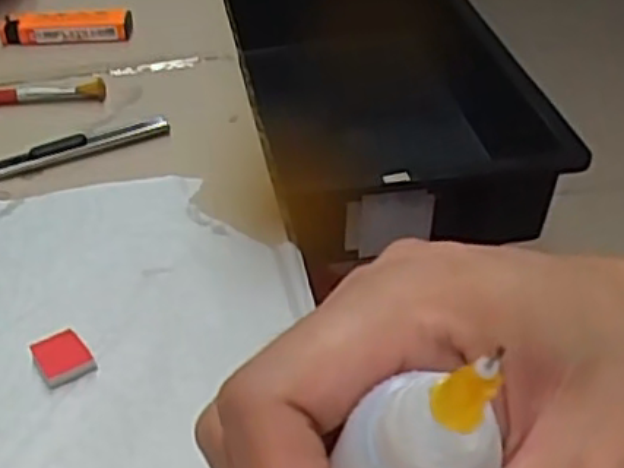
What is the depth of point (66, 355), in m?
0.32
